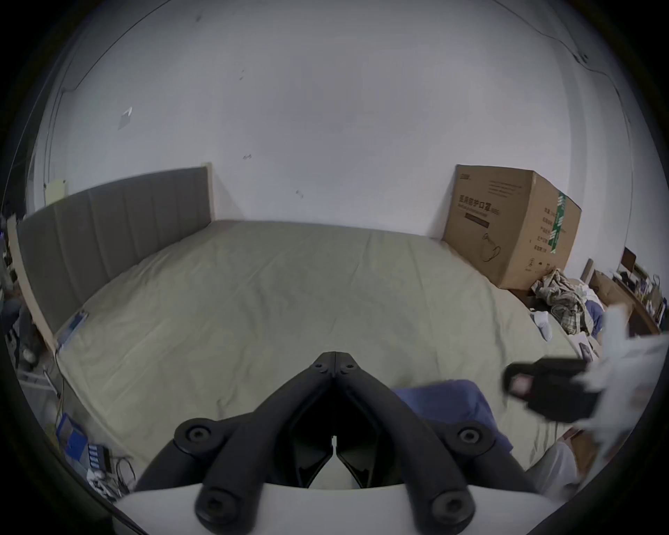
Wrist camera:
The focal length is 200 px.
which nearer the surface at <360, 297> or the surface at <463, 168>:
The surface at <360, 297>.
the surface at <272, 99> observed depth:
81.6 centimeters.
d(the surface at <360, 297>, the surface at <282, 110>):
108.3 centimeters.
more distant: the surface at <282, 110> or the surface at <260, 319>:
The surface at <282, 110>.
